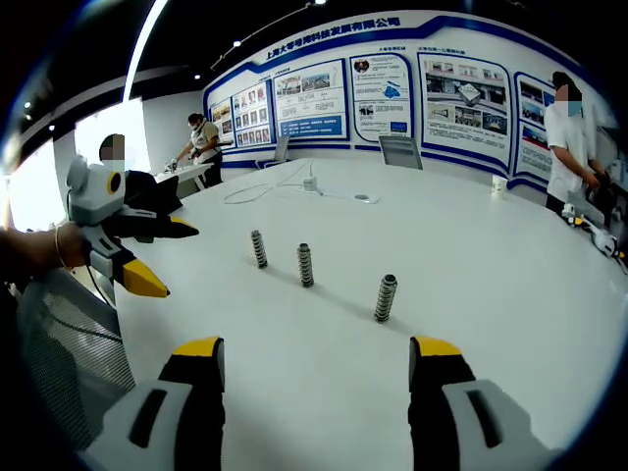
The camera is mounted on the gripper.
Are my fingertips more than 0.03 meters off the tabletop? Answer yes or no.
yes
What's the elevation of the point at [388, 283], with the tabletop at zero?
0.055 meters
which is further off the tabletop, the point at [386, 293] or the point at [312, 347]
the point at [386, 293]
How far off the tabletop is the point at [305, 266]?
0.032 meters
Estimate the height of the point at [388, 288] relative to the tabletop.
0.049 meters
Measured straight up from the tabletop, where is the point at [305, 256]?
0.045 meters
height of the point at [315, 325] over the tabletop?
0.000 meters
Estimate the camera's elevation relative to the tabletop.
0.180 meters
